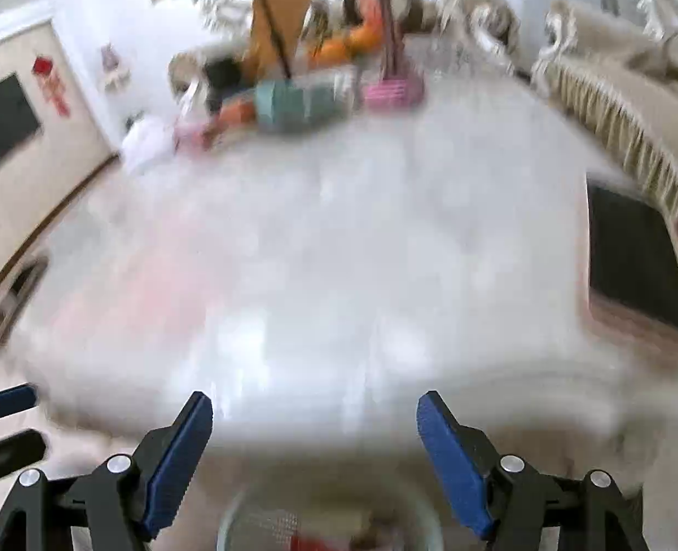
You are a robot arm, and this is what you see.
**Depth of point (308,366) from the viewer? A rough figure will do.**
0.15 m, roughly.

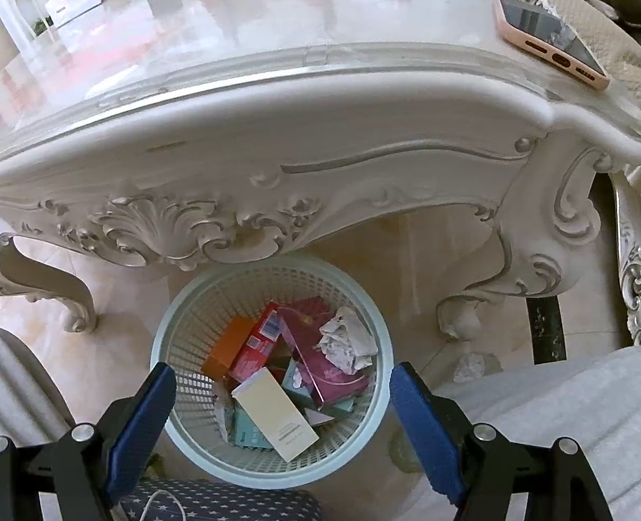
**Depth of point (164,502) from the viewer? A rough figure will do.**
0.21 m, roughly.

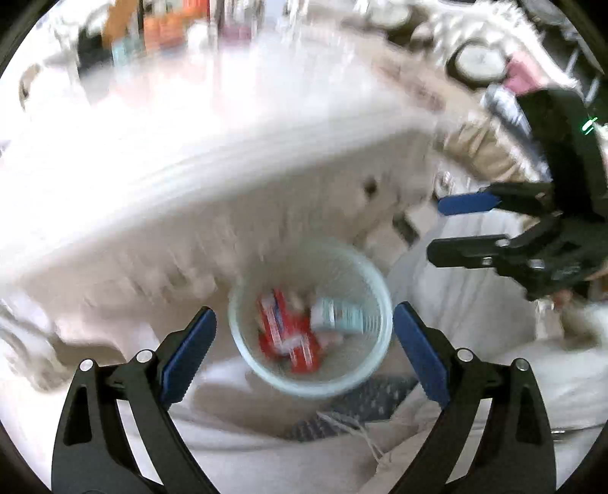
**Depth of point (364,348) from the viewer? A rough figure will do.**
0.36 m, roughly.

